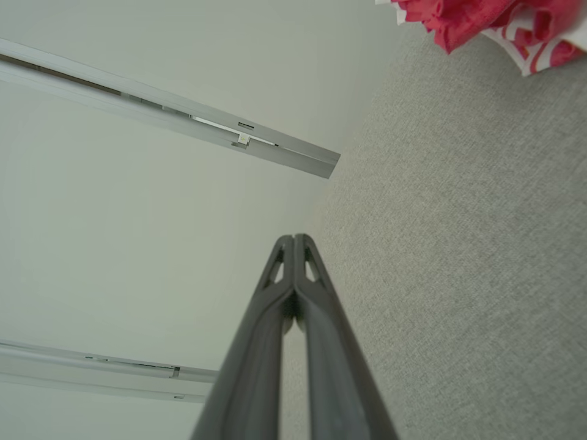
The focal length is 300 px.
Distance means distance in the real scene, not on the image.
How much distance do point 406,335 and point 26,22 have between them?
2.679 feet

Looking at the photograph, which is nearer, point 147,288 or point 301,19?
point 301,19

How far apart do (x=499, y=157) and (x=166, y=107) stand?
2.203 feet

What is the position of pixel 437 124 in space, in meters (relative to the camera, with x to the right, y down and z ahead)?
(0.109, -0.072, 0.229)

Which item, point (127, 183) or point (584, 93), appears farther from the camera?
point (127, 183)

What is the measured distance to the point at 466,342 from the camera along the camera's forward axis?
165 mm

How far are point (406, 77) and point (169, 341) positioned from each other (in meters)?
1.186

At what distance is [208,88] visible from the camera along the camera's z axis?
0.633 meters

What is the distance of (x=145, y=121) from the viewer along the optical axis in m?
0.669

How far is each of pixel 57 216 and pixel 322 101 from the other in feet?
2.501

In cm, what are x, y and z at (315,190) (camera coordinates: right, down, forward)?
(5.8, -7.7, 80.7)

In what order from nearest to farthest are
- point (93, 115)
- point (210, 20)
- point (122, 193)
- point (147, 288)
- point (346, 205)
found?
point (346, 205) < point (210, 20) < point (93, 115) < point (122, 193) < point (147, 288)

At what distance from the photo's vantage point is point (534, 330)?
137mm

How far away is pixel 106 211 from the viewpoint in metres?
0.792

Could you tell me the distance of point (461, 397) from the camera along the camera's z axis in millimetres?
160

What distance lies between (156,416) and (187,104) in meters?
1.099

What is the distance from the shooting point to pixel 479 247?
17.1cm

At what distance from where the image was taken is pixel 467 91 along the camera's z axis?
0.209m

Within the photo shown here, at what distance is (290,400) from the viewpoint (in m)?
0.334

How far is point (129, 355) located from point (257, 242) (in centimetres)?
74.6

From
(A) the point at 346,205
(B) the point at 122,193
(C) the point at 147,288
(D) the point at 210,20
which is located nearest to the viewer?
(A) the point at 346,205

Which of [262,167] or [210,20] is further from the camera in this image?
[262,167]

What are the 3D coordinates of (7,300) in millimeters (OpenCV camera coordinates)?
(-897, 253, 884)
